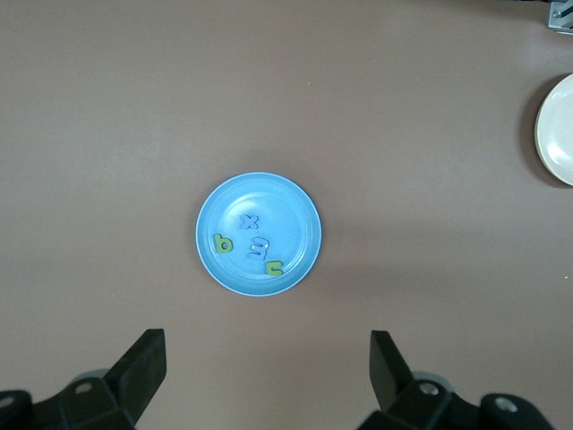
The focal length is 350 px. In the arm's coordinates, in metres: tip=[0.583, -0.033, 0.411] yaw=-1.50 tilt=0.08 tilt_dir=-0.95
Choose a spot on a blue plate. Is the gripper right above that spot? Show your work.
Blue plate: pixel (257, 233)
Spot straight below the gripper: (265, 246)
Offset right in the picture ≈ -0.014 m
Offset up in the picture ≈ 0.021 m
Picture right, in the arm's axes = (cos(yaw), sin(yaw)) = (cos(-1.50), sin(-1.50)) = (0.071, -0.997)
Picture up, in the arm's axes = (-sin(yaw), cos(yaw)) = (0.997, 0.071)
Move = offset right × picture right + offset up × picture up = -0.014 × (0.071, -0.997) + 0.021 × (0.997, 0.071) = (0.020, 0.015) m
Target = tip + move = (0.583, -0.033) + (0.020, 0.015) = (0.603, -0.018) m
Distance to move = √(0.020² + 0.015²) = 0.025 m
Lined up (within 0.02 m)? 0.025 ≥ 0.02, so no
